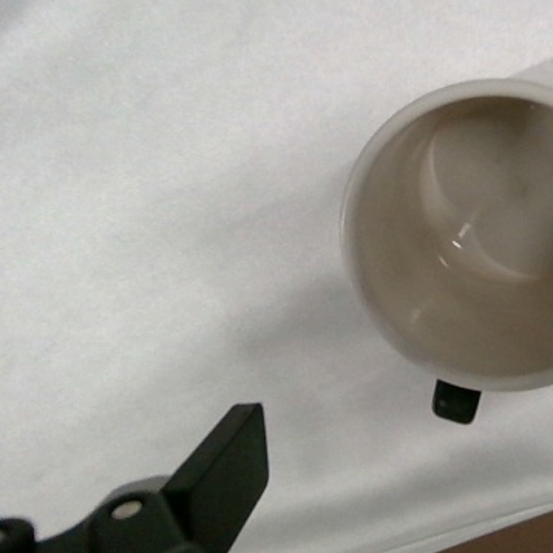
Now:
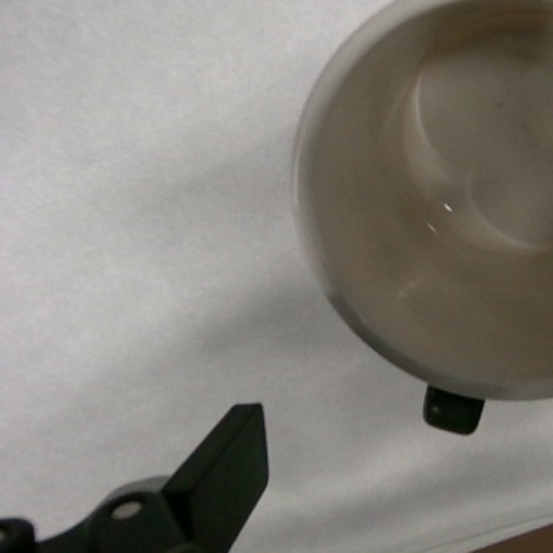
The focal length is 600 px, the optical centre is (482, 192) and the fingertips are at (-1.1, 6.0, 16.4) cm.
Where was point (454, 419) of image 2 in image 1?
[457, 411]
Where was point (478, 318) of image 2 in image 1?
[477, 330]
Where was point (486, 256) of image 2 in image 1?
[486, 283]
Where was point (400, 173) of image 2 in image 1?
[418, 216]
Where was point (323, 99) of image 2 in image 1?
[367, 162]
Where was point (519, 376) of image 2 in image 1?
[507, 370]
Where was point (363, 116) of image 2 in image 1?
[390, 171]
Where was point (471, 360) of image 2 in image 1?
[471, 359]
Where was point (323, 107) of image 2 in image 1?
[367, 168]
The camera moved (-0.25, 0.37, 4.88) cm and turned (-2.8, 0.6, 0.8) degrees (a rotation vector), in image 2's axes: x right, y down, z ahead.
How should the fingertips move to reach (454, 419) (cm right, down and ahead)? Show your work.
In image 1: (457, 411)
Lens distortion: small
Without the rotation = (457, 411) rotated by (2.8, -0.6, -0.8) degrees = (454, 379)
Parallax in y = 379 − 419 = -40 px
Pixels from centre = 379 − 192 = 187 px
Depth = (focal length × move down − pixels from centre × move ahead) ÷ parallax = (600 × 0.37 − 187 × 4.88) ÷ (-40) = (222 − 912.56) ÷ (-40) = -690.56 ÷ (-40) = 17.3 cm
Right of the camera = (x − centre x) × depth ÷ focal length = (454 − 482) × 17.3 ÷ 600 = -0.8 cm
Down from the camera = (y − centre y) × depth ÷ focal length = (419 − 192) × 17.3 ÷ 600 = 6.5 cm
From the fingertips = (right, down, depth) − fingertips = (-0.8, 6.5, 17.3) − (-1.1, 6.0, 16.4) = (0.3, 0.5, 0.9) cm
Would closing now pinch that exact spot? maybe
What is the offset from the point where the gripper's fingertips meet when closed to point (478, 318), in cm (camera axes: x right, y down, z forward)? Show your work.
In image 1: (477, 330)
Lens distortion: small, but the parallax is too slight for a reliable depth
Depth by eye ≈ 17.2 cm
Right of the camera = (x − centre x) × depth ÷ focal length = (478 − 482) × 17.2 ÷ 600 = -0.1 cm
Down from the camera = (y − centre y) × depth ÷ focal length = (318 − 192) × 17.2 ÷ 600 = 3.6 cm
From the fingertips = (right, down, depth) − fingertips = (-0.1, 3.6, 17.2) − (-1.1, 6.0, 16.4) = (1.0, -2.4, 0.8) cm
Would closing now pinch that exact spot? no
